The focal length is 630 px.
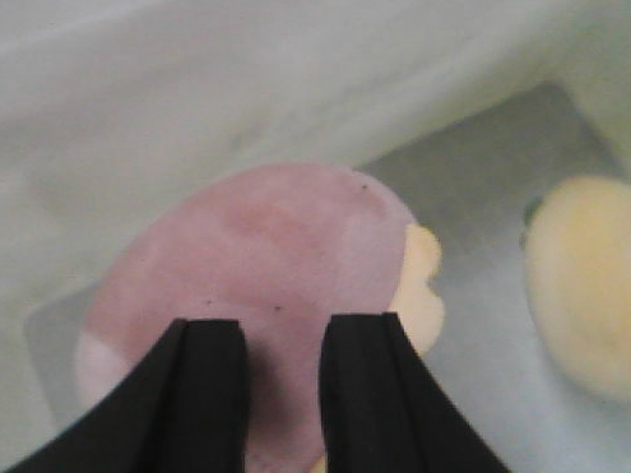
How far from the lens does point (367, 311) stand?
0.432 feet

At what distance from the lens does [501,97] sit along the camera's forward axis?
32.7 cm

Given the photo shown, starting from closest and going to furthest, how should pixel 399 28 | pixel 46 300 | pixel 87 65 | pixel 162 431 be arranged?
pixel 162 431
pixel 87 65
pixel 399 28
pixel 46 300

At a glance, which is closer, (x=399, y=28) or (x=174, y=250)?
(x=174, y=250)

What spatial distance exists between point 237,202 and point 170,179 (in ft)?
0.201

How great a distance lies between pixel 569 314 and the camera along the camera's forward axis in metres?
0.263

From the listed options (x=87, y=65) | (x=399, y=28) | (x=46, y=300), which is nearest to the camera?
(x=87, y=65)

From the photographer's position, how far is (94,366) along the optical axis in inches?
5.32

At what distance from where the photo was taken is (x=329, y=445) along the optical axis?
3.58 inches

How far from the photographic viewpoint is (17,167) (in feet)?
0.560

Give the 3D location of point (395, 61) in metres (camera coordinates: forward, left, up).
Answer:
(0.232, -0.030, 0.065)

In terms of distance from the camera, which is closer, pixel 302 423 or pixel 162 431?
pixel 162 431

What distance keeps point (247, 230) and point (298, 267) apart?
0.014 meters

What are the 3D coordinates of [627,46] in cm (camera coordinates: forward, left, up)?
(29.0, -14.1, 8.6)

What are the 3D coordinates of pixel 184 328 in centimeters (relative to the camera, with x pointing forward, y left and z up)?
(10.2, 2.1, -1.5)

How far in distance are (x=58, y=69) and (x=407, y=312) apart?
10.6 centimetres

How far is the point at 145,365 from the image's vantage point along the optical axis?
90 mm

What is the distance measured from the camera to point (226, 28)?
0.564ft

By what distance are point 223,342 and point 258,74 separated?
0.116 m

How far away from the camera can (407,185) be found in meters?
0.319

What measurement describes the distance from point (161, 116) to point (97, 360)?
0.082m

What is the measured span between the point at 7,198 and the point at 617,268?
213 mm

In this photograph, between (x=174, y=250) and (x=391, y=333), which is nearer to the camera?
(x=391, y=333)
